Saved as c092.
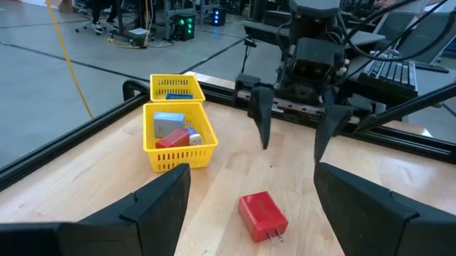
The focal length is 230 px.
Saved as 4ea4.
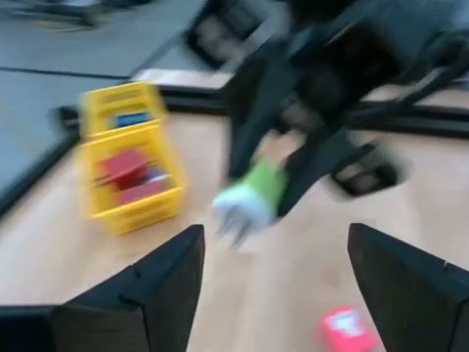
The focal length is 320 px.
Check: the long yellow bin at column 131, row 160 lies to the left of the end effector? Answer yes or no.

Yes

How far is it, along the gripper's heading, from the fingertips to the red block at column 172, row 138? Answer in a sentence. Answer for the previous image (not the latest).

Looking down the gripper's axis, the fingertips are behind the red block at column 172, row 138 by 26.1 cm.

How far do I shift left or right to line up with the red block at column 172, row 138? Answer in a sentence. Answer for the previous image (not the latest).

Lining my fingers up with the red block at column 172, row 138 takes a sideways move of 10.6 cm left.

